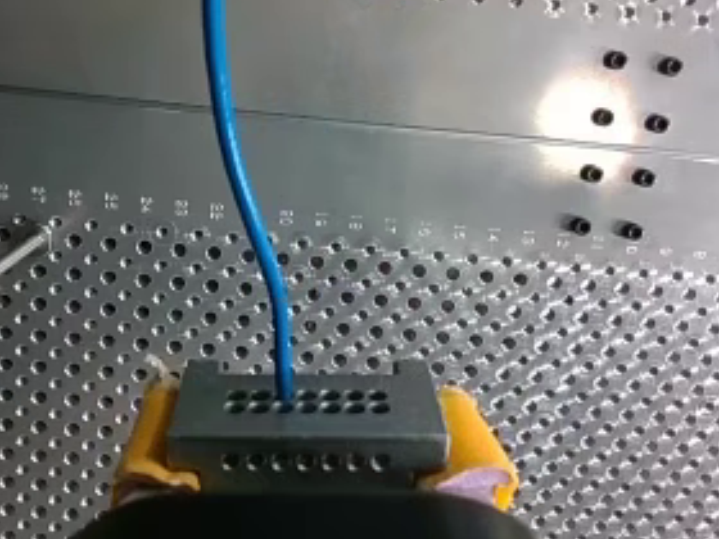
<question>How much more depth does pixel (679,450) have than pixel (342,137)?</question>
<answer>7.3 centimeters</answer>
<question>How far from the camera would you say pixel (512,301) is?</question>
<answer>46.6 centimeters</answer>
<question>is pixel (109,234) further away than 20 centimeters from cam</question>
<answer>Yes</answer>
<question>Give me the depth of pixel (14,406).</question>
<answer>45.6 centimeters</answer>
<question>Checking: how far is pixel (615,34) from pixel (712,75)?</question>
<answer>5.9 centimeters</answer>
